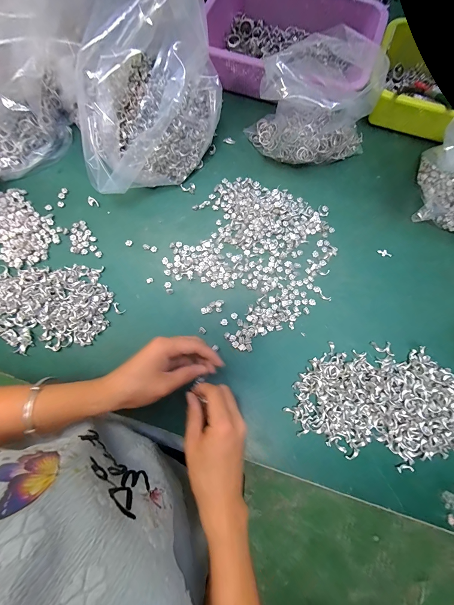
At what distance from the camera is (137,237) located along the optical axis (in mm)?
415

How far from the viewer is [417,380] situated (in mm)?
339

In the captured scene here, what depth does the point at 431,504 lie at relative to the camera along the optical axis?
0.312m

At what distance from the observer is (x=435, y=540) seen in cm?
88.0

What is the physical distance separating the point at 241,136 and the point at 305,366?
0.410 m

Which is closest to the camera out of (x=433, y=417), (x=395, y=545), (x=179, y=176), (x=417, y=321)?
(x=433, y=417)

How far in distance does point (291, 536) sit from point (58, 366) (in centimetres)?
98.6

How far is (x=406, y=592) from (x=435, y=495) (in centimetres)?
98.2

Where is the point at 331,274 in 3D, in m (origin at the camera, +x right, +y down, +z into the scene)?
(0.158, -0.043, 0.395)

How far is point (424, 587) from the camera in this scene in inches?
34.22

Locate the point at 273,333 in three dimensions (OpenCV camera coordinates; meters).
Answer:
(0.066, 0.043, 0.370)

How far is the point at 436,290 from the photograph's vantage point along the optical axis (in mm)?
394

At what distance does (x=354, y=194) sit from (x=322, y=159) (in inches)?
3.22

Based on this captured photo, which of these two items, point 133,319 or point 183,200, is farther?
point 183,200

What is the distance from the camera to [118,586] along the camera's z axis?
0.156m

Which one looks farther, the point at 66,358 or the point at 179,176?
the point at 179,176

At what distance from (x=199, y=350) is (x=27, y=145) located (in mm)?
440

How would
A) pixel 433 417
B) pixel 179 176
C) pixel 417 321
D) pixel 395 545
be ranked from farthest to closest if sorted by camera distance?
pixel 395 545
pixel 179 176
pixel 417 321
pixel 433 417

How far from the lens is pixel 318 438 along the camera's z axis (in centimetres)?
33.0

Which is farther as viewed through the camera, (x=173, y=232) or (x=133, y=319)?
(x=173, y=232)

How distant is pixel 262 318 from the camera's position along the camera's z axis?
368 millimetres

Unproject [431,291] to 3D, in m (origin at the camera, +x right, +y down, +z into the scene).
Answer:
(0.309, -0.016, 0.394)

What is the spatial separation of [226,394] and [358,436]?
0.184 metres
